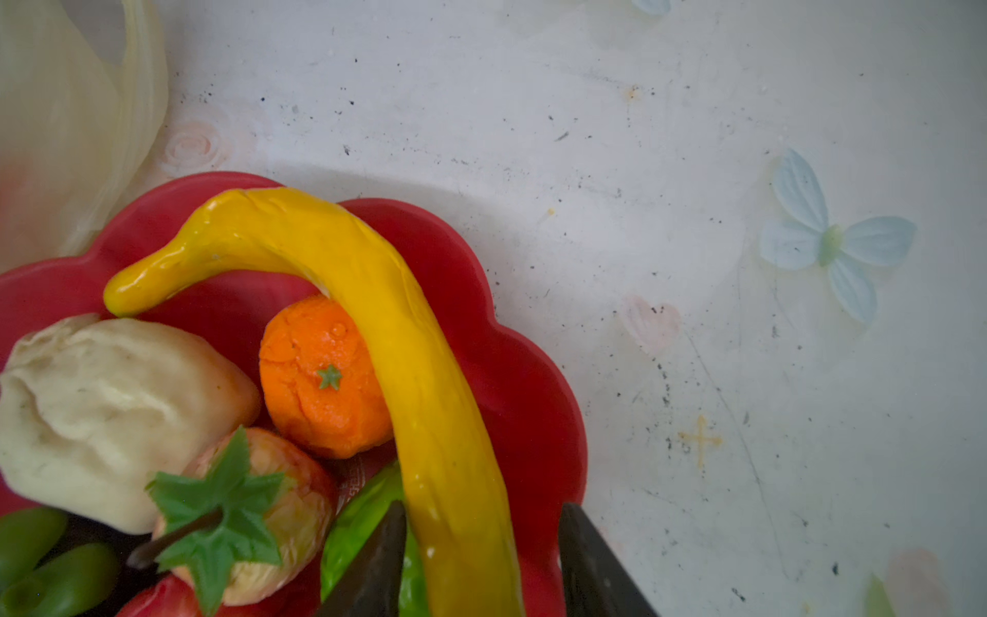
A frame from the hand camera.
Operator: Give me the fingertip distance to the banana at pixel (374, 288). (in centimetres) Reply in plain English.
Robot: The separation between the fingertips and the banana at pixel (374, 288) measures 7 cm.
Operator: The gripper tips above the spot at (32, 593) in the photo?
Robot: Yes.
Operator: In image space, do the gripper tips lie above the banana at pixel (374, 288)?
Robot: No.
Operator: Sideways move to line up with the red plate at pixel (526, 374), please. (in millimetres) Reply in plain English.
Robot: The sideways correction needed to align the end effector with the red plate at pixel (526, 374) is 20 mm right.
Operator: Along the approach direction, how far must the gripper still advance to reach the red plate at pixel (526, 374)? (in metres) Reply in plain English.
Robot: Along the gripper's pointing direction, the red plate at pixel (526, 374) lies ahead of the fingertips by 0.06 m.
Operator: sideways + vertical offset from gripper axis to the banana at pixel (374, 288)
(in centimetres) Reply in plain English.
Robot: The in-plane displacement from the gripper axis to the banana at pixel (374, 288) amounts to 3 cm left and 5 cm up.
